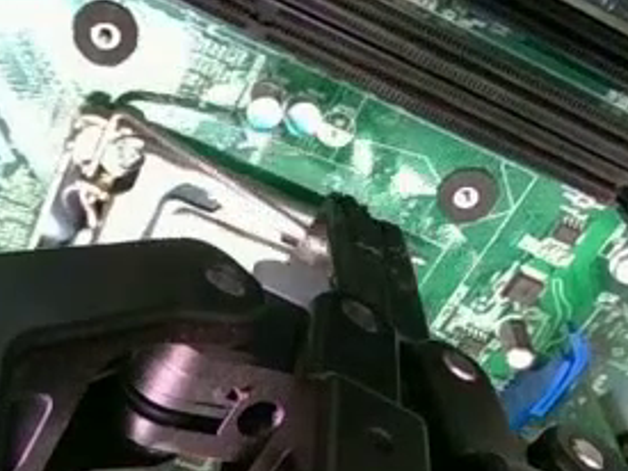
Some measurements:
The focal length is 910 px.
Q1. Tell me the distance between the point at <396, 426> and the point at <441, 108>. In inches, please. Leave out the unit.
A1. 3.3

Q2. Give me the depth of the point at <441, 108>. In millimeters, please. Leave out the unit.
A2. 168

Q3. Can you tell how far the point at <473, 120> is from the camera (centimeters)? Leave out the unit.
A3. 16.9

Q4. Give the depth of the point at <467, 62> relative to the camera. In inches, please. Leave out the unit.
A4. 6.4

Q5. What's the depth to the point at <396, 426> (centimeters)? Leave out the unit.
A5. 9.6

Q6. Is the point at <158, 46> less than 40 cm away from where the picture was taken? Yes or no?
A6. Yes.

